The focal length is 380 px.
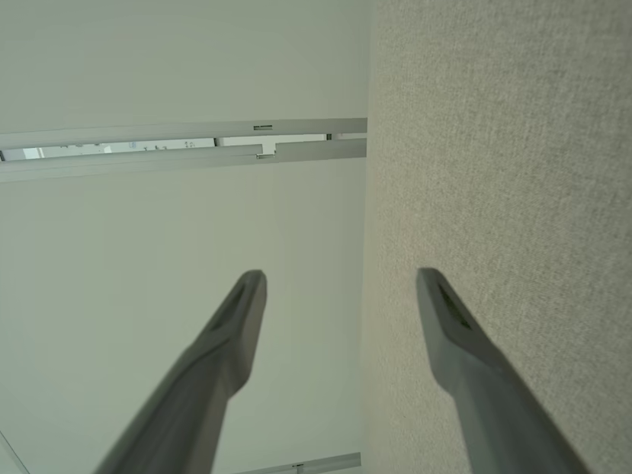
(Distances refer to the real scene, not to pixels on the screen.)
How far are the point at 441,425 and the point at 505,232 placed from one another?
154 millimetres

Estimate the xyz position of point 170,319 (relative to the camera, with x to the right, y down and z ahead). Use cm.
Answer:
(-34.4, 19.7, 89.4)

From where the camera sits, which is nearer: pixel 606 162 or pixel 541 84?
pixel 606 162

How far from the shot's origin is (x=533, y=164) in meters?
0.15

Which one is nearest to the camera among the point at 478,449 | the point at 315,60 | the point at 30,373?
the point at 478,449

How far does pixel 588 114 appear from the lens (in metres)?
0.12

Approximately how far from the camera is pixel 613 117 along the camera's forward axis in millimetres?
113

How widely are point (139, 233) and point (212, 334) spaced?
798mm

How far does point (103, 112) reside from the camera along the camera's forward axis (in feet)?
2.32

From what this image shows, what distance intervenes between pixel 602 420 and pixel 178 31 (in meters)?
0.77

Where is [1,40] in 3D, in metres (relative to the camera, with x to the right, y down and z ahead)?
(-0.537, -0.336, 0.644)

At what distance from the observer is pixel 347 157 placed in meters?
0.78

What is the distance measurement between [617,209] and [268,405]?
1.08 m

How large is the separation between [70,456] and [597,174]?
4.471 feet

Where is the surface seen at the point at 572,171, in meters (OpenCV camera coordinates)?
(0.090, -0.023, 0.128)

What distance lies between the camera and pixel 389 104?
31.2 centimetres

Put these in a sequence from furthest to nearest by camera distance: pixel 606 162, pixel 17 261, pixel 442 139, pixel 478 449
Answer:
pixel 17 261 > pixel 442 139 > pixel 606 162 > pixel 478 449

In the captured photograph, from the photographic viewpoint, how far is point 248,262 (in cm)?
85.6

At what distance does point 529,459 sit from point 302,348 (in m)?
0.96

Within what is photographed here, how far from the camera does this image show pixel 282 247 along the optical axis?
2.803 feet

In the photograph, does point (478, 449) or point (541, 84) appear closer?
point (478, 449)

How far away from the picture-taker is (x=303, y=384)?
3.388 feet

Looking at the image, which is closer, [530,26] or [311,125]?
[530,26]
